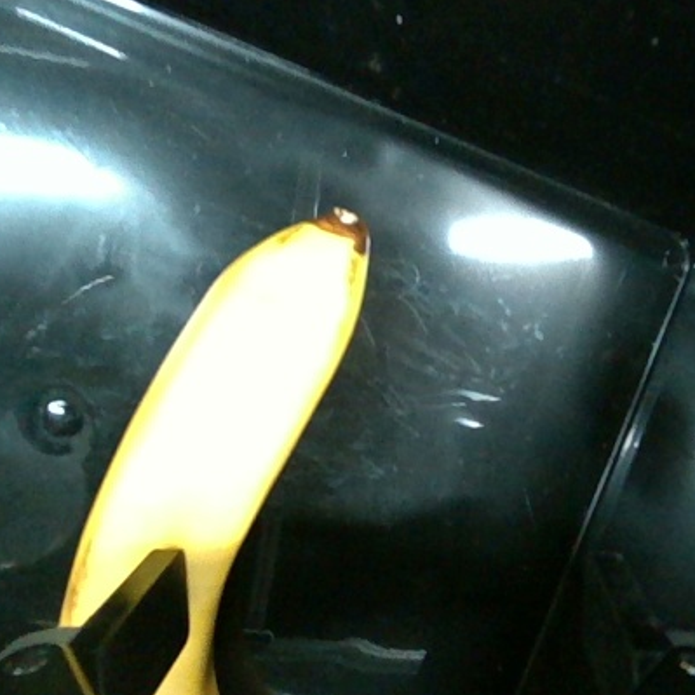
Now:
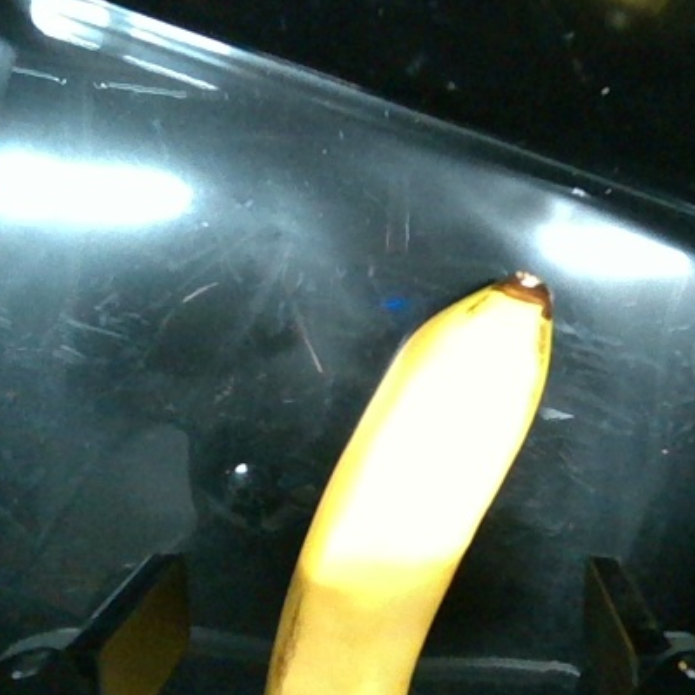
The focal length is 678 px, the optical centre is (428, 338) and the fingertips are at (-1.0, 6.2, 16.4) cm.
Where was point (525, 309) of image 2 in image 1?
[337, 242]
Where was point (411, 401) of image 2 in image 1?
[217, 327]
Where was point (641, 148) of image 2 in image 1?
[454, 93]
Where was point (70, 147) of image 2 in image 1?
out of view
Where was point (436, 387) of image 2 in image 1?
[241, 314]
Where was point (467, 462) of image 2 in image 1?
[271, 389]
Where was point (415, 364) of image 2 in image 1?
[225, 293]
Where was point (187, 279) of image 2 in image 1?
out of view
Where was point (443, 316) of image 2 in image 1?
[256, 246]
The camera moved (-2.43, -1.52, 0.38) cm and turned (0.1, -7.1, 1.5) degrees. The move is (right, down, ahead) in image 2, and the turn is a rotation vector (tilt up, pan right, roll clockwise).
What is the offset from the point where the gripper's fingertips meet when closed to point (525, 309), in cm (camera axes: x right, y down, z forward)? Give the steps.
In image 1: (337, 242)
Lens distortion: small
Corrected for the turn = (337, 242) rotated by (-0.1, 7.1, -1.5) degrees = (419, 245)
Parallax in x = 419 - 525 = -106 px
Pixels from centre = 419 - 428 = -9 px
Depth = (focal length · move right - pixels from centre · move ahead) / parallax = (678 · (-2.43) - (-9) · 0.38) / (-106) = (-1647.54 - (-3.42)) / (-106) = -1644.12 / (-106) = 15.5 cm
Right of the camera = (x - centre x) · depth / focal length = (525 - 428) · 15.5 / 678 = 2.2 cm
Down from the camera = (y - centre y) · depth / focal length = (309 - 338) · 15.5 / 678 = -0.7 cm
Offset = (right, down, depth) - fingertips = (2.2, -0.7, 15.5) - (-1.0, 6.2, 16.4) = (3.2, -6.9, -0.9) cm
Between the fingers? no
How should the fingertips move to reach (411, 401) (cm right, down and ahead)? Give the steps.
In image 1: (217, 327)
Lens distortion: small
Corrected for the turn = (217, 327) rotated by (-0.1, 7.1, -1.5) degrees = (306, 333)
Parallax in x = 306 - 411 = -105 px
Pixels from centre = 306 - 428 = -122 px
Depth = (focal length · move right - pixels from centre · move ahead) / parallax = (678 · (-2.43) - (-122) · 0.38) / (-105) = (-1647.54 - (-46.36)) / (-105) = -1601.18 / (-105) = 15.2 cm
Right of the camera = (x - centre x) · depth / focal length = (411 - 428) · 15.2 / 678 = -0.4 cm
Down from the camera = (y - centre y) · depth / focal length = (401 - 338) · 15.2 / 678 = 1.4 cm
Offset = (right, down, depth) - fingertips = (-0.4, 1.4, 15.2) - (-1.0, 6.2, 16.4) = (0.6, -4.8, -1.2) cm
Between the fingers? no
